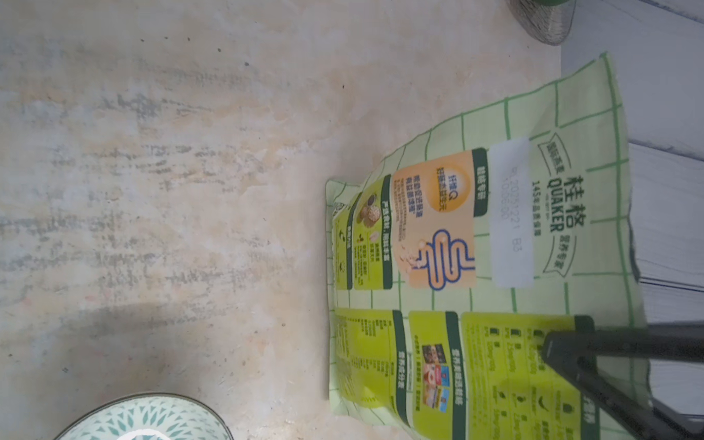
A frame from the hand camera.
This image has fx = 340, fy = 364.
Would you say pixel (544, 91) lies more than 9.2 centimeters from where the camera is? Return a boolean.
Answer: True
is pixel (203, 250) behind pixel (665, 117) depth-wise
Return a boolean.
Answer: False
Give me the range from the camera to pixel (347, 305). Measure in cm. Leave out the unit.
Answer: 27.2
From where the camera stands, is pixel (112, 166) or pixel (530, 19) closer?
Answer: pixel (112, 166)
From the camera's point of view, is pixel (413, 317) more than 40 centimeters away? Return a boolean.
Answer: False
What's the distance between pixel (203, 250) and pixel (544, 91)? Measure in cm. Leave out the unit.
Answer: 23.3
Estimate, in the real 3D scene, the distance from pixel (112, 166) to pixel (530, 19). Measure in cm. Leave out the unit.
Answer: 53.7
